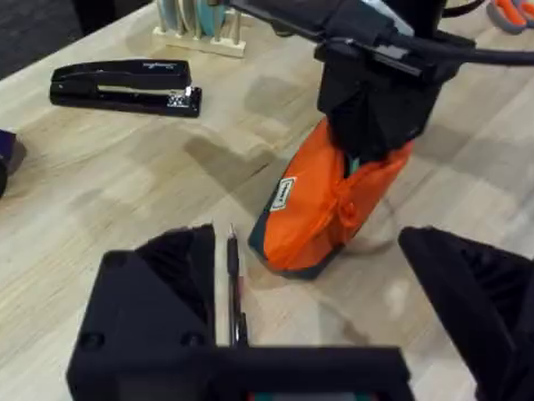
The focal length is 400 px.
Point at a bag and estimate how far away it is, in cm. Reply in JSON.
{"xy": [325, 207], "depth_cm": 33.6}
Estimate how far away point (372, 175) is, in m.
0.345
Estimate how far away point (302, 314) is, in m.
0.382
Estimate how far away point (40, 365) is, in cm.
35.7
